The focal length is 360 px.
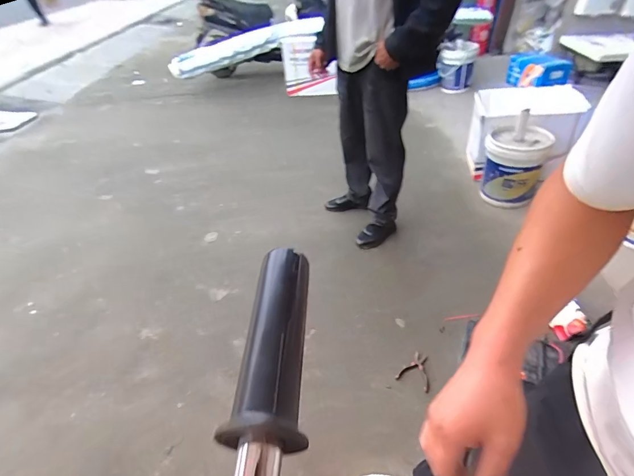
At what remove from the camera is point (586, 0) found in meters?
2.069

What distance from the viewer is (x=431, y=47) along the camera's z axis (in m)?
1.115

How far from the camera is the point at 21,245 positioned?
1.767 m

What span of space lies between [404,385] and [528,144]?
3.806ft

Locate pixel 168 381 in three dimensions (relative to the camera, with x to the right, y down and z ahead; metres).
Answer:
(-0.516, 0.498, 1.244)

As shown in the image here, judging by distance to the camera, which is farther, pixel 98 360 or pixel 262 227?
pixel 262 227

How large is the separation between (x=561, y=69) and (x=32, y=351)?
9.806ft

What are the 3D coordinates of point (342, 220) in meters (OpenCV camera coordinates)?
(0.133, -0.089, 1.835)

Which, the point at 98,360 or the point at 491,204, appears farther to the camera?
the point at 491,204

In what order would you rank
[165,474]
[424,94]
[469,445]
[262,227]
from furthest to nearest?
[424,94], [262,227], [165,474], [469,445]

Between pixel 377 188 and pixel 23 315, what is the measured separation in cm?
151.7

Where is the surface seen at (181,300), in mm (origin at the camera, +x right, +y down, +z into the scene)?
(-564, 259, 1487)

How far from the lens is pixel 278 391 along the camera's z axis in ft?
0.598

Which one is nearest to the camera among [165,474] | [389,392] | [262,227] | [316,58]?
[165,474]

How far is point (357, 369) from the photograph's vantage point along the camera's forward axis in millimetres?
1282

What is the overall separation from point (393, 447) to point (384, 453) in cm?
3.2

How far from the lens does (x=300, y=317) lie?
22.5cm

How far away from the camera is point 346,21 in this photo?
106.9 centimetres

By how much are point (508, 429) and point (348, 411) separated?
94.3 centimetres

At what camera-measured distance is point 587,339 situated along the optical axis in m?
0.455

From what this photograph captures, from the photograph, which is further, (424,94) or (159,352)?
(424,94)

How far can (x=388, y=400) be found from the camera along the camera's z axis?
3.869ft

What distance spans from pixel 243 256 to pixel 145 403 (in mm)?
745
